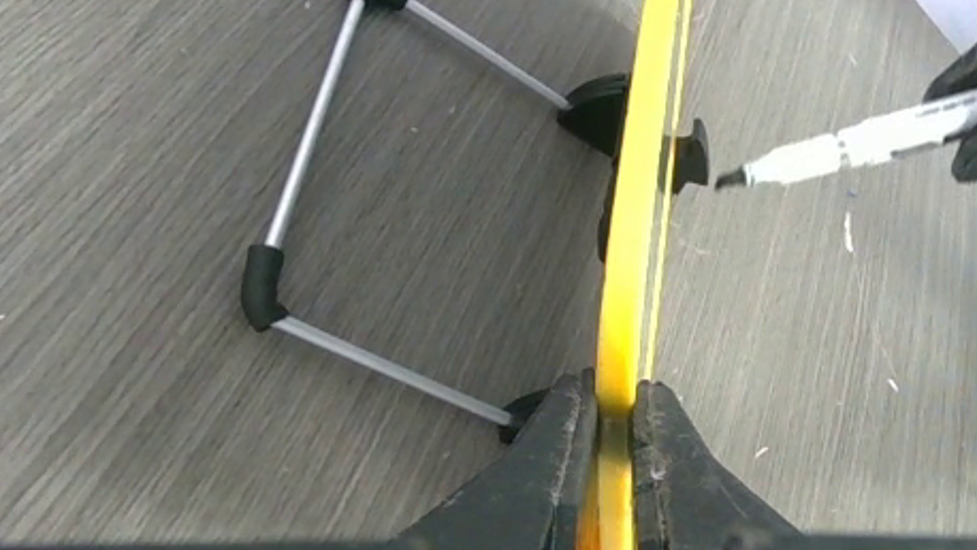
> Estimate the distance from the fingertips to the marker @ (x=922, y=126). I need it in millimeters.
The marker @ (x=922, y=126) is 102 millimeters away.
